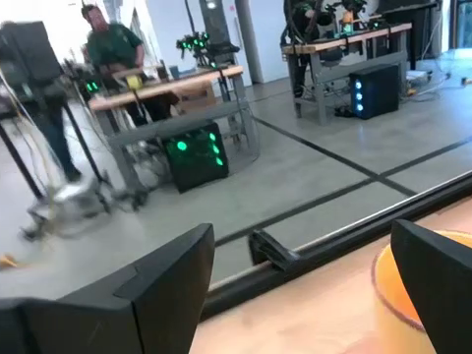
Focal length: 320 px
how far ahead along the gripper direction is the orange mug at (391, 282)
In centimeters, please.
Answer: 7.4 cm
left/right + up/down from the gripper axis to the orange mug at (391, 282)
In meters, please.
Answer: 0.067 m right / 0.077 m down
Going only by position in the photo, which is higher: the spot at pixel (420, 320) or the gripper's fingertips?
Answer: the gripper's fingertips
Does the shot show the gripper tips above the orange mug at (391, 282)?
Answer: yes
